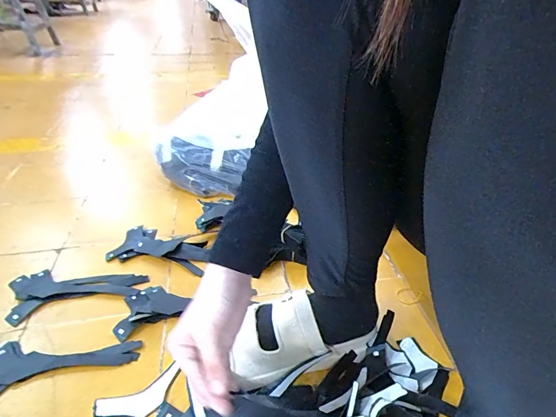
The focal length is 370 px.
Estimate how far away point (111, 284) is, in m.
0.632
